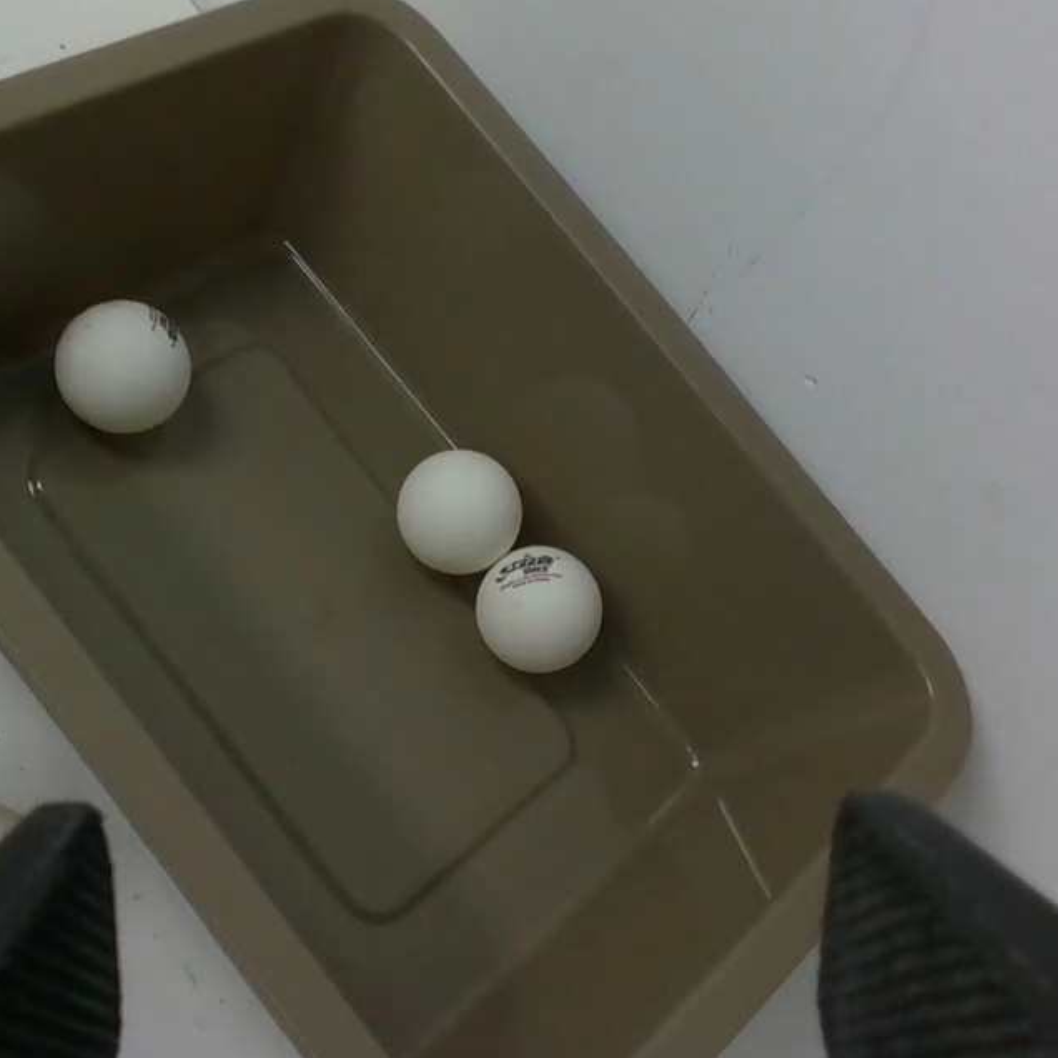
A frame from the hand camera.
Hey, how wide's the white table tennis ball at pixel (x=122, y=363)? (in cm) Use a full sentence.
The true width of the white table tennis ball at pixel (x=122, y=363) is 3.9 centimetres.
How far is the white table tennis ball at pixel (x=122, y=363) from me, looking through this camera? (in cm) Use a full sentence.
The white table tennis ball at pixel (x=122, y=363) has a depth from the camera of 44.3 centimetres.
